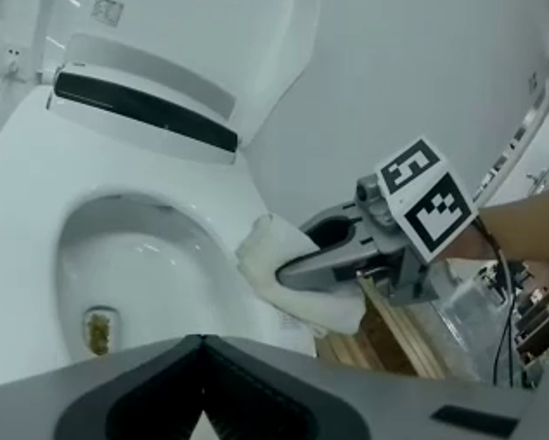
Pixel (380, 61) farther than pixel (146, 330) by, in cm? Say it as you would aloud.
Forty centimetres.

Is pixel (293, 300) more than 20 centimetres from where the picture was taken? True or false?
True.

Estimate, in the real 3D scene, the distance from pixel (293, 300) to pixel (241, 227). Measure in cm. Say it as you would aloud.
Fourteen centimetres.

